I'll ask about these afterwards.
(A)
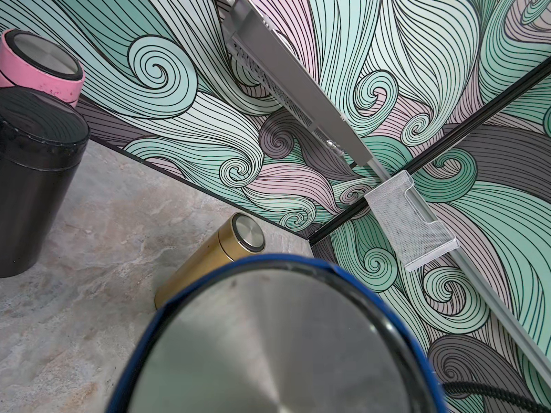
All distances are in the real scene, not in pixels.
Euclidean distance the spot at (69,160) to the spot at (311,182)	679 mm
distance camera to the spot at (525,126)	657 mm
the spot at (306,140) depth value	691 mm
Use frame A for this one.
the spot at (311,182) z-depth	815 mm
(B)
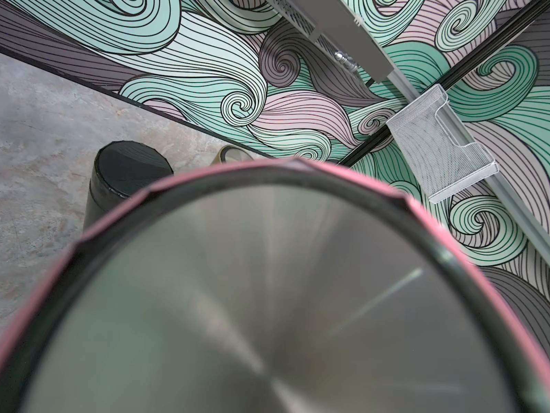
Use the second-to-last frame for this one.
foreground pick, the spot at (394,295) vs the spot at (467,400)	the spot at (467,400)
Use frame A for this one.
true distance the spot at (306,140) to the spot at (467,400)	757 mm
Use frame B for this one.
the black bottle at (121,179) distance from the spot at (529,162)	813 mm
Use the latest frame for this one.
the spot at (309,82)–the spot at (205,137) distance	319 mm
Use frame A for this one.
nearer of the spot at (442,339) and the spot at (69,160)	the spot at (69,160)
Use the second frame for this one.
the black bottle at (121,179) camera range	188 mm
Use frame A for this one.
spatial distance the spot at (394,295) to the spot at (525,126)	590 mm
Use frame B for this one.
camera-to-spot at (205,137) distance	622 mm
